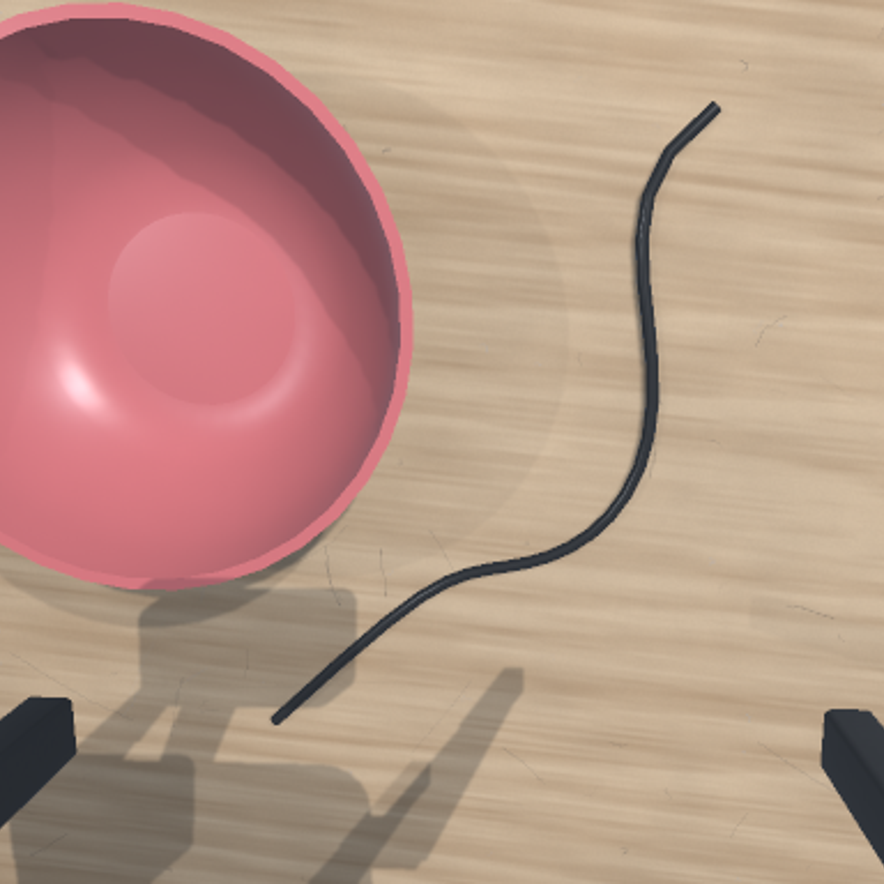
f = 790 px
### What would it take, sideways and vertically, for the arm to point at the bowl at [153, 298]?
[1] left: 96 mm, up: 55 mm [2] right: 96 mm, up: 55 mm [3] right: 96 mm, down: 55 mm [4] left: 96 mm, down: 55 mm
[1] left: 96 mm, up: 55 mm

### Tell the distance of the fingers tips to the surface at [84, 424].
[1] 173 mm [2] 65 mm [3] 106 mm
[1] 173 mm

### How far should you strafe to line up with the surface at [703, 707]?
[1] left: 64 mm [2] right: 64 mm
[2] right: 64 mm

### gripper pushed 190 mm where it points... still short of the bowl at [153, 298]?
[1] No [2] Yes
[1] No

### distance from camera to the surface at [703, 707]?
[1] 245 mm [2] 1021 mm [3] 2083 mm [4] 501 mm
[1] 245 mm

